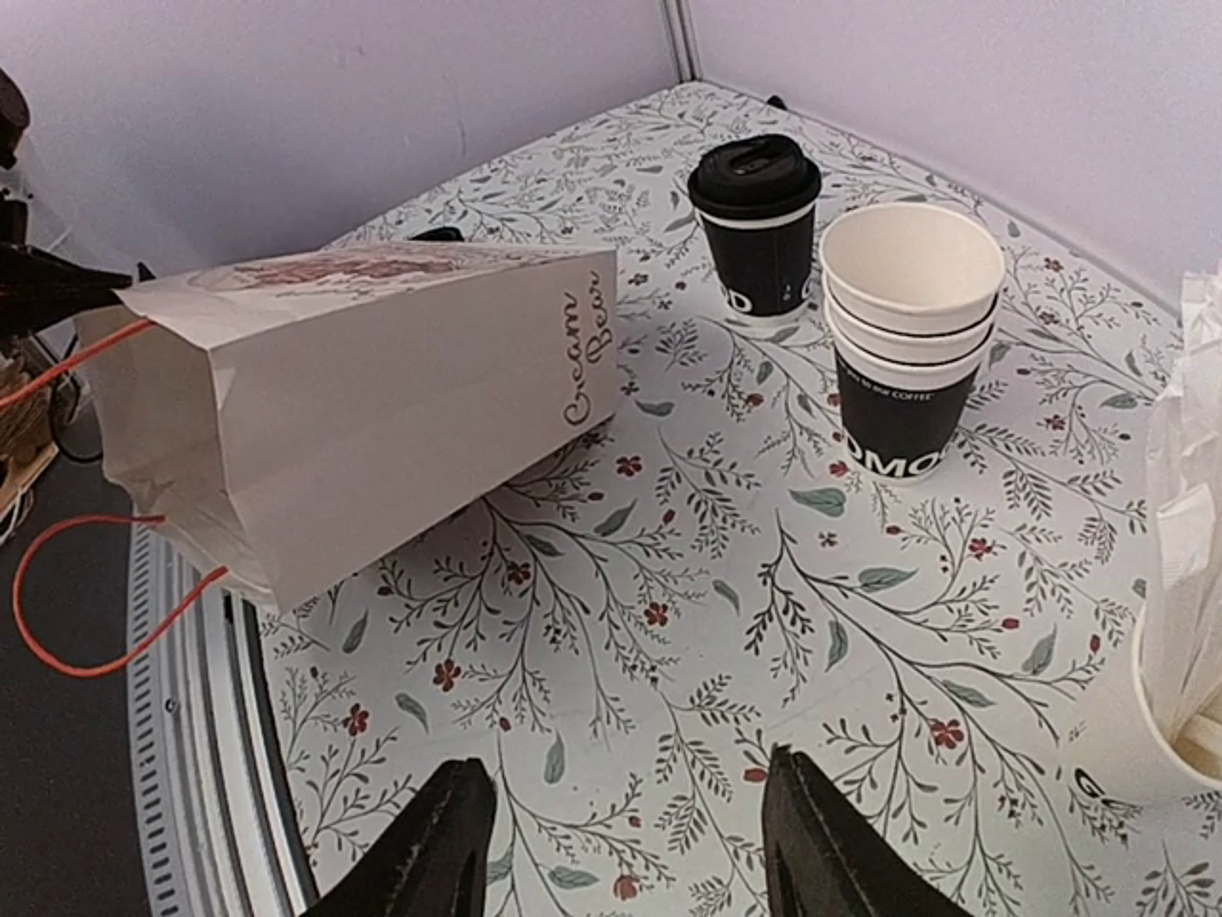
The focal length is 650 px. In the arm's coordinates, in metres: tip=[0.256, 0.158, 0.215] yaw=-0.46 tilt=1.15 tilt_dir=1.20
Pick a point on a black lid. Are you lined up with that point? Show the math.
Black lid: pixel (760, 176)
Where the gripper would land if lowered straight down: (718, 866)
Error right in the image ~ 0.078 m
Error up in the image ~ 0.352 m
Image right, in the arm's axes = (cos(yaw), sin(yaw)) = (cos(-0.46), sin(-0.46)) = (0.896, -0.444)
Image up, in the arm's axes = (-sin(yaw), cos(yaw)) = (0.444, 0.896)
Move = error right * image right + error up * image up = 0.078 * (0.896, -0.444) + 0.352 * (0.444, 0.896) = (0.226, 0.281) m
Target = tip + move = (0.256, 0.158) + (0.226, 0.281) = (0.482, 0.439) m
Distance to move = sqrt(0.226**2 + 0.281**2) = 0.361 m
Lined up (within 0.02 m)? 0.361 >= 0.02, so no
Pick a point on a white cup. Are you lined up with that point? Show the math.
White cup: pixel (913, 268)
Where the gripper would land if lowered straight down: (718, 866)
Error right in the image ~ 0.137 m
Error up in the image ~ 0.241 m
Image right, in the arm's axes = (cos(yaw), sin(yaw)) = (cos(-0.46), sin(-0.46)) = (0.896, -0.444)
Image up, in the arm's axes = (-sin(yaw), cos(yaw)) = (0.444, 0.896)
Move = error right * image right + error up * image up = 0.137 * (0.896, -0.444) + 0.241 * (0.444, 0.896) = (0.230, 0.155) m
Target = tip + move = (0.256, 0.158) + (0.230, 0.155) = (0.486, 0.313) m
Distance to move = sqrt(0.230**2 + 0.155**2) = 0.277 m
Lined up (within 0.02 m)? 0.277 >= 0.02, so no
